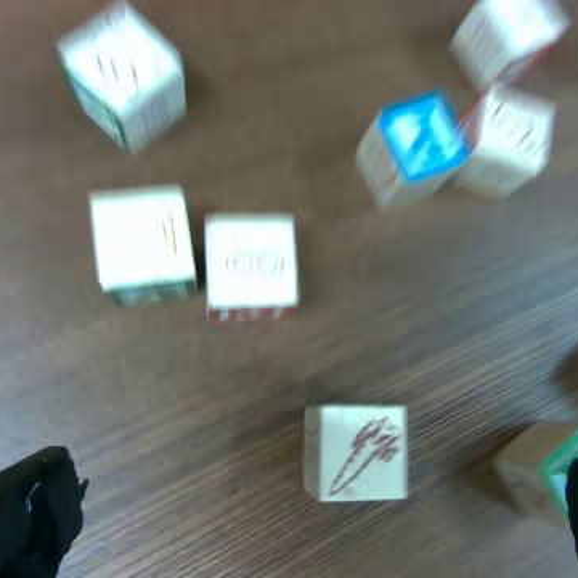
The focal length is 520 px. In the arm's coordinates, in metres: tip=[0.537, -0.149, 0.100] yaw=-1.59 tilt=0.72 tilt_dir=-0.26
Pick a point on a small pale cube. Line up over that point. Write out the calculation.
Small pale cube: pixel (140, 215)
Where the gripper would land: (270, 445)
Error right in the picture ~ -0.049 m
Error up in the picture ~ 0.076 m
Picture right, in the arm's axes = (cos(yaw), sin(yaw)) = (cos(-1.59), sin(-1.59)) = (-0.019, -1.000)
Picture up, in the arm's axes = (-sin(yaw), cos(yaw)) = (1.000, -0.019)
Move = error right * picture right + error up * picture up = -0.049 * (-0.019, -1.000) + 0.076 * (1.000, -0.019) = (0.077, 0.048) m
New position = tip + move = (0.537, -0.149) + (0.077, 0.048) = (0.614, -0.101) m
Distance to move = sqrt(0.077**2 + 0.048**2) = 0.091 m
Lined up before the move (within 0.02 m)? 0.091 >= 0.02, so no
